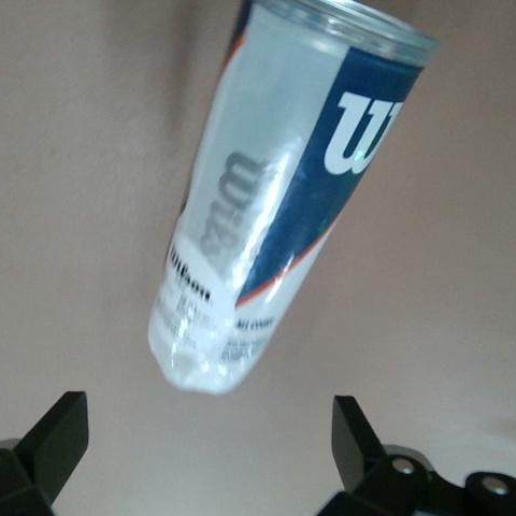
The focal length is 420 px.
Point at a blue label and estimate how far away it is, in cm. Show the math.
Position in the image: (290, 195)
Edge pixels: (260, 290), (385, 59)
Size in pixels = √((385 - 260)² + (290 - 59)²) = 263 px
True size ≈ 10.6 cm
Distance = focal length × true size / size in pixels = 420 × 10.6 / 263 = 16.9 cm
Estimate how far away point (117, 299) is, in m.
0.295
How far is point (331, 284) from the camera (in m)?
0.295
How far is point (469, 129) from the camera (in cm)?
22.5
